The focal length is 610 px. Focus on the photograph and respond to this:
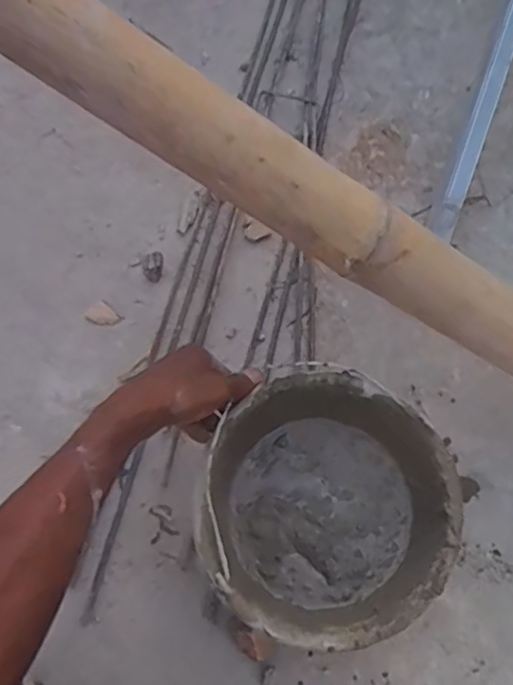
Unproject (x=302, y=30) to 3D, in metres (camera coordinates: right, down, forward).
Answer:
(0.076, -0.503, 0.998)

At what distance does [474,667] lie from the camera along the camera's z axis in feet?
2.14

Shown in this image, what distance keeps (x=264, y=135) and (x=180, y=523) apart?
440mm

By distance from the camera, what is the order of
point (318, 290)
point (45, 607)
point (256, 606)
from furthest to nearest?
point (318, 290) → point (256, 606) → point (45, 607)

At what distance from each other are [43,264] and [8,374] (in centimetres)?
16.0

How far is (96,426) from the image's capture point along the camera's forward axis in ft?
1.50

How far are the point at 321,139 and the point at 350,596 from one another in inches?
25.17

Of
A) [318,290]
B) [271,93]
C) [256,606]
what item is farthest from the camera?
[271,93]

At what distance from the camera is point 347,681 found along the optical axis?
2.122ft

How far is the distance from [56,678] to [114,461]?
0.32 meters

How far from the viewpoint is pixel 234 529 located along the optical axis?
2.076 ft

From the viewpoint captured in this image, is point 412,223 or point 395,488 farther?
point 395,488

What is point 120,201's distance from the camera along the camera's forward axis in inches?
34.49

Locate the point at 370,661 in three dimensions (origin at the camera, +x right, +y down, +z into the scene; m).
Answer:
(0.124, 0.346, 0.657)

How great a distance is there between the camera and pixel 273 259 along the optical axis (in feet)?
2.76

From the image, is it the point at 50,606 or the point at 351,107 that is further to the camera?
the point at 351,107

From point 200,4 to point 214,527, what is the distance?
0.86 m

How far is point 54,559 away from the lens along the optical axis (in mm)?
392

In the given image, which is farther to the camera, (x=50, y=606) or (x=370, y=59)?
(x=370, y=59)

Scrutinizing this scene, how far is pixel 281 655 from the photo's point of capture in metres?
0.65

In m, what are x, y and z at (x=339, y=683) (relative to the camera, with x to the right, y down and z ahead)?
(0.089, 0.363, 0.647)

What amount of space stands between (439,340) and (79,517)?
541 mm

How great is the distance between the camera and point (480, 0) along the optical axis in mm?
1005
